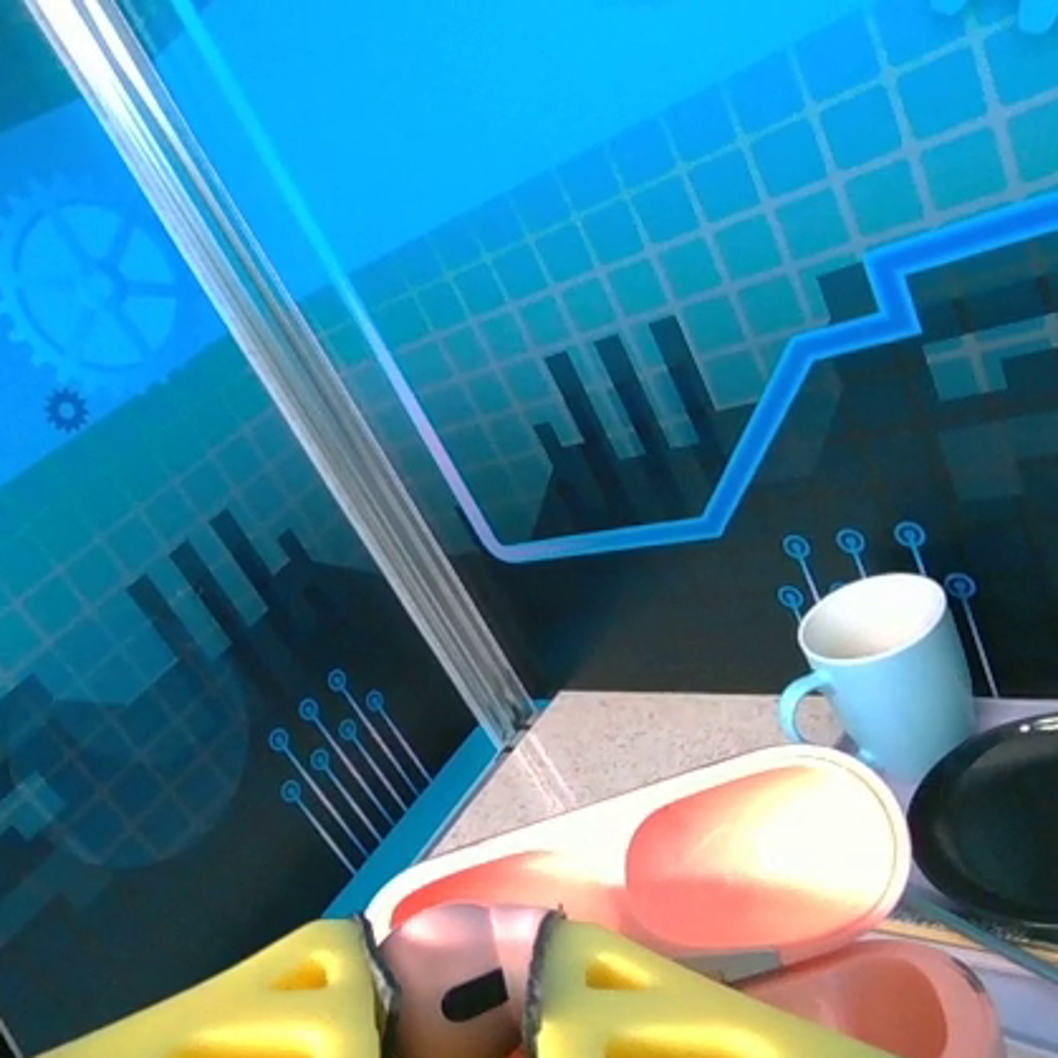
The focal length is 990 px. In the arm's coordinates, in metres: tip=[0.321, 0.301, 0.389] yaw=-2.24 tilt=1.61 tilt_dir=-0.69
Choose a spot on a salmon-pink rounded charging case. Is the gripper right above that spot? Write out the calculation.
Salmon-pink rounded charging case: at (753, 864)
Going straight down, the gripper lands at: (460, 983)
Offset right in the picture ≈ 0.028 m
Offset up in the picture ≈ 0.016 m
Picture right, in the arm's axes = (cos(yaw), sin(yaw)) = (cos(-2.24), sin(-2.24)) = (-0.620, -0.784)
Picture up, in the arm's axes = (-sin(yaw), cos(yaw)) = (0.784, -0.620)
Move = offset right × picture right + offset up × picture up = 0.028 × (-0.620, -0.784) + 0.016 × (0.784, -0.620) = (-0.005, -0.032) m
New position = tip + move = (0.321, 0.301) + (-0.005, -0.032) = (0.316, 0.269) m
Length of the move = √((-0.005)² + (-0.032)²) = 0.032 m
Lined up (within 0.02 m)? 0.032 ≥ 0.02, so no
